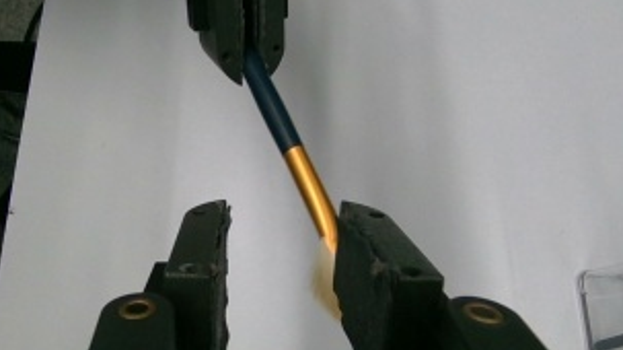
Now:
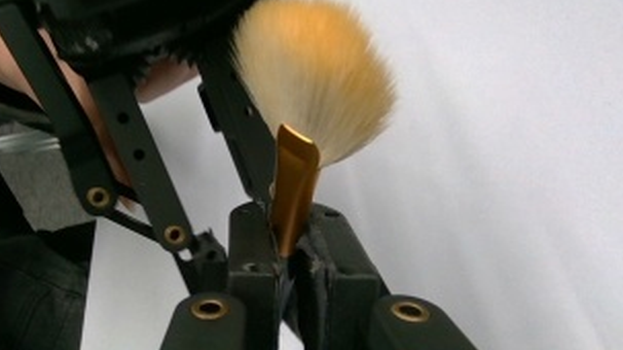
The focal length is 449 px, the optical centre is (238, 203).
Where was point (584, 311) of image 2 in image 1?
[504, 238]
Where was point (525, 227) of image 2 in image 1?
[478, 154]
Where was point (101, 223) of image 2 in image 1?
[42, 49]
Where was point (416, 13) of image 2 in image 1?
out of view
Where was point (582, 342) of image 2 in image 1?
[495, 263]
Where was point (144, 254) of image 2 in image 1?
[94, 97]
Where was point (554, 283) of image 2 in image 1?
[487, 209]
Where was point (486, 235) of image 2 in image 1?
[443, 154]
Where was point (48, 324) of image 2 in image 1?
out of view
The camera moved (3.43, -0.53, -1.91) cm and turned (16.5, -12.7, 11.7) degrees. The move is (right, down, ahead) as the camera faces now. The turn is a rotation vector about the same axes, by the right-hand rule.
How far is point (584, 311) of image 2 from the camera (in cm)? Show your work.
Same point in image 1: (504, 238)
Lens distortion: small
With the camera's turn undone = (504, 238) rotated by (-16.5, 12.7, -11.7) degrees = (699, 312)
Shift in x = 699 − 584 = 115 px
Pixels from centre = 699 − 238 = 461 px
Depth = (focal length × move right − pixels from centre × move ahead) / shift = (449 × 3.43 − 461 × (-1.91)) / 115 = (1540.07 − (-880.51)) / 115 = 2420.58 / 115 = 21.0 cm
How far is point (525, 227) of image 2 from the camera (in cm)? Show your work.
Same point in image 1: (478, 154)
Lens distortion: small
With the camera's turn undone = (478, 154) rotated by (-16.5, 12.7, -11.7) degrees = (619, 220)
Shift in x = 619 − 525 = 94 px
Pixels from centre = 619 − 238 = 381 px
Depth = (focal length × move right − pixels from centre × move ahead) / shift = (449 × 3.43 − 381 × (-1.91)) / 94 = (1540.07 − (-727.71)) / 94 = 2267.78 / 94 = 24.1 cm
